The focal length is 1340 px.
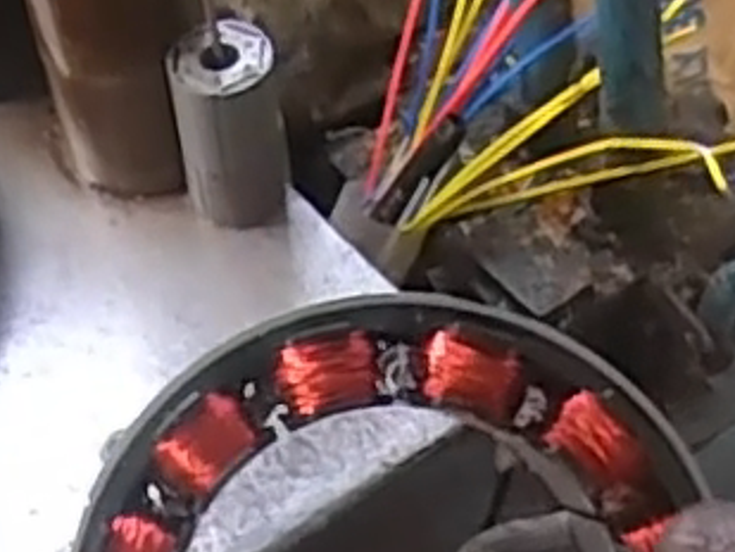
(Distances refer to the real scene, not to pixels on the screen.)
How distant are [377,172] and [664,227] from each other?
0.134 meters

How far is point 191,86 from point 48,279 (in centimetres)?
9.7

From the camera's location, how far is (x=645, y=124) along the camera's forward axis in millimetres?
578

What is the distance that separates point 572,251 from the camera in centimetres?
62.6

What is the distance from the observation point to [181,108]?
48.9 centimetres

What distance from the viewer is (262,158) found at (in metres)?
0.503

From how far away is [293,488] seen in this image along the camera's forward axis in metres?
0.451

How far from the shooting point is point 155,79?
0.494 metres

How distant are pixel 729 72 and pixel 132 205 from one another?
2.258 ft

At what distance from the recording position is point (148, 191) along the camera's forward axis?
0.535 m

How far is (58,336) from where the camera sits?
49.2 cm

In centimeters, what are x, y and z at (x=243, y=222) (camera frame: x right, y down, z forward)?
(-4.9, -2.1, 52.4)

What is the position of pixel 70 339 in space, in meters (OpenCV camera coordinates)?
(-0.111, 0.023, 0.492)

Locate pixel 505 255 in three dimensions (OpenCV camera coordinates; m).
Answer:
(0.062, -0.009, 0.626)

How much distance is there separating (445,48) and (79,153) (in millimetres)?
183

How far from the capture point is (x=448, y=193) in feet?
2.074

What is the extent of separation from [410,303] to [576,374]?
0.104 feet
